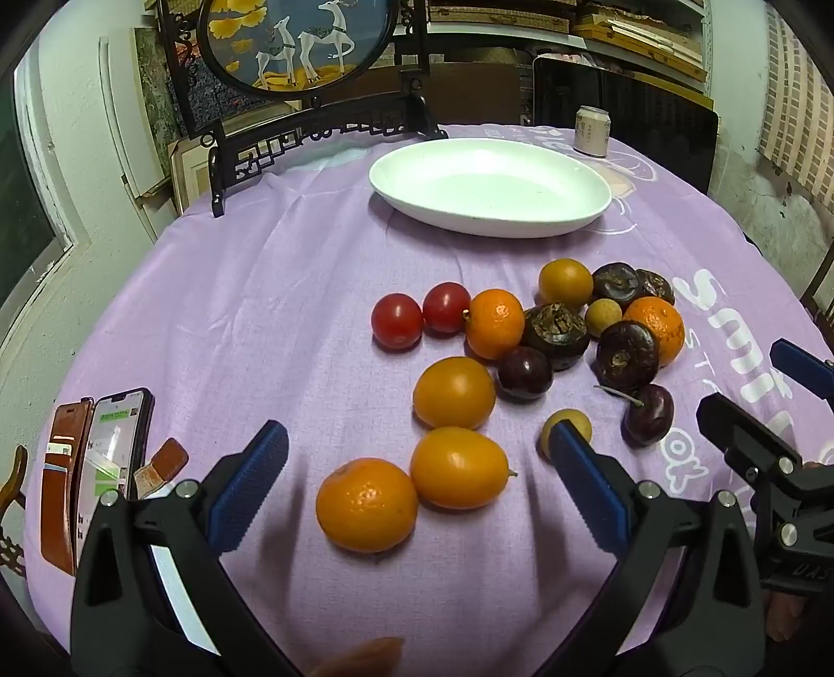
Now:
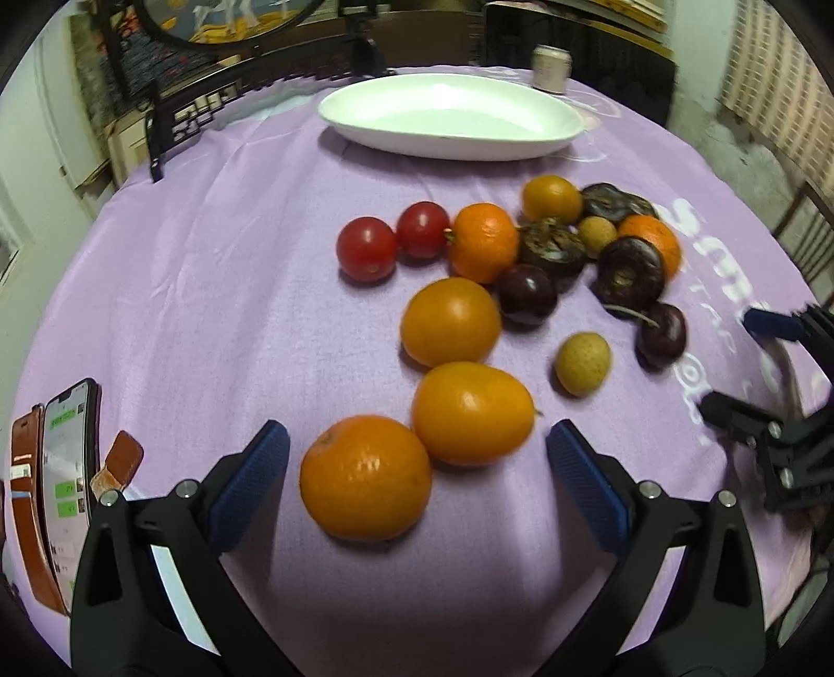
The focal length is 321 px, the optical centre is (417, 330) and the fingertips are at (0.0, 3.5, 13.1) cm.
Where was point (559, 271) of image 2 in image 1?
[558, 352]
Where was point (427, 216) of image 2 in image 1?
[450, 297]
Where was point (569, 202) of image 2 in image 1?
[580, 286]
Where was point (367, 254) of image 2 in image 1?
[396, 327]
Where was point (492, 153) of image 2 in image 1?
[521, 232]
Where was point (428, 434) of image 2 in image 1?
[420, 479]
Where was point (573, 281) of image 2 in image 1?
[574, 360]
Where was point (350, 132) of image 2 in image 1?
[394, 202]
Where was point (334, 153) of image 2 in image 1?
[381, 219]
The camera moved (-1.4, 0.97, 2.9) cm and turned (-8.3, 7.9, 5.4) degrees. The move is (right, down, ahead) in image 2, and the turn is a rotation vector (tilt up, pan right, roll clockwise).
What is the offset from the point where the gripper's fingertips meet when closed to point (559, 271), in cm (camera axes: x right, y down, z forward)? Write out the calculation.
Same point in image 1: (558, 352)
Lens distortion: small
With the camera's turn undone = (558, 352) rotated by (8.3, -7.9, -5.4) degrees = (508, 295)
Disparity in x = 508 - 559 = -51 px
Pixels from centre = 508 - 417 = 91 px
Depth = (focal length * move right - pixels from centre * move ahead) / disparity = (321 * (-1.4) - 91 * 2.9) / (-51) = (-449.4 - 263.9) / (-51) = -713.3 / (-51) = 14.0 cm
Right of the camera ~ 6.7 cm
Down from the camera ~ -2.8 cm
From the fingertips = (right, down, depth) - fingertips = (6.7, -2.8, 14.0) - (0.0, 3.5, 13.1) = (6.7, -6.3, 0.9) cm
Between the fingers? no
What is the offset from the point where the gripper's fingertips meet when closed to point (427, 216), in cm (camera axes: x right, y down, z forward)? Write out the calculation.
Same point in image 1: (450, 297)
Lens distortion: too large to triangulate
Depth by eye ~ 14.6 cm
Right of the camera ~ 0.5 cm
Down from the camera ~ -5.4 cm
From the fingertips = (right, down, depth) - fingertips = (0.5, -5.4, 14.6) - (0.0, 3.5, 13.1) = (0.5, -8.9, 1.5) cm
Between the fingers? no
